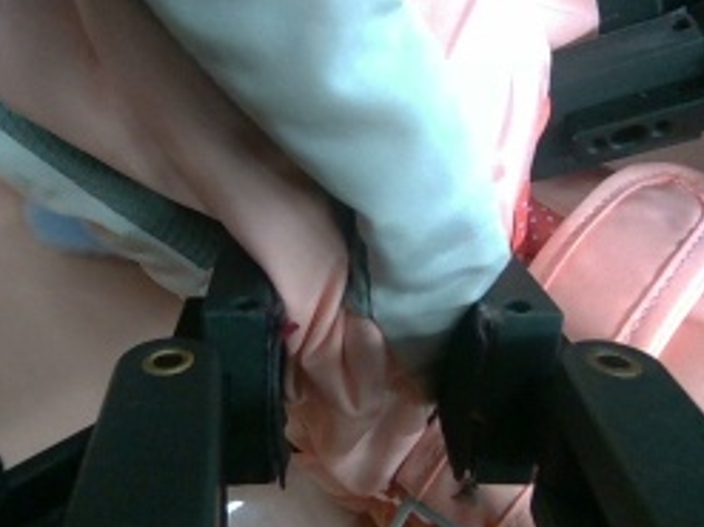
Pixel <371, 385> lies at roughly 8.9 centimeters from the camera.
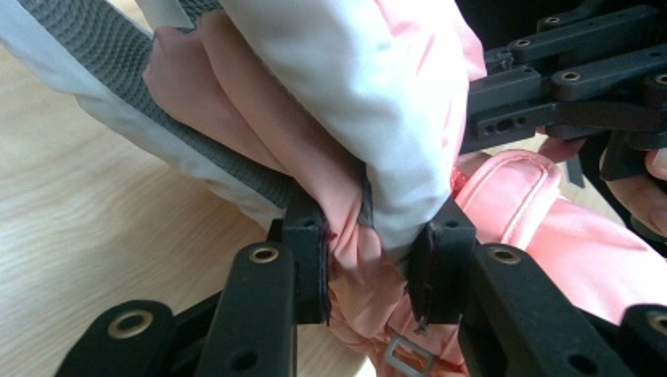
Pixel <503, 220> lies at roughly 8.9 centimeters from the camera.
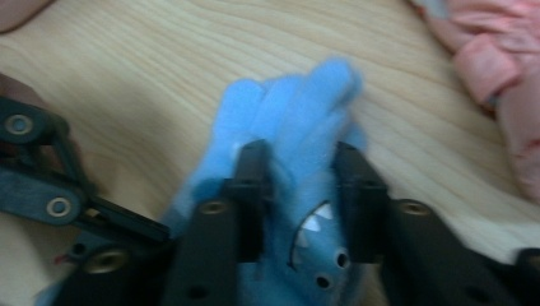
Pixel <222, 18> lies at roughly 16.4 centimeters from the camera.
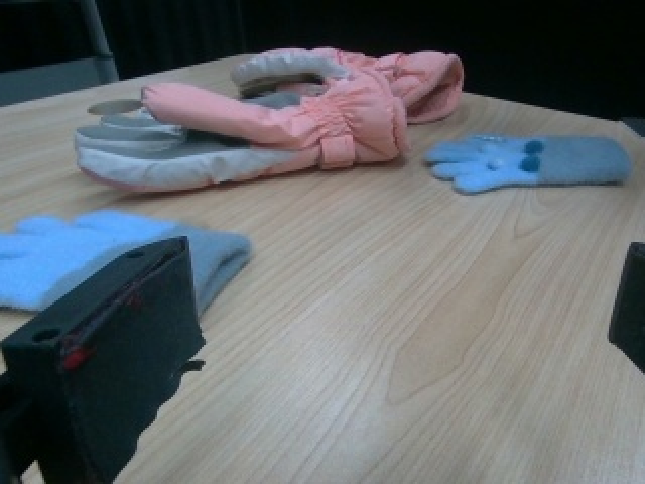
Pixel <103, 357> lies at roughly 6.8 centimeters from the camera.
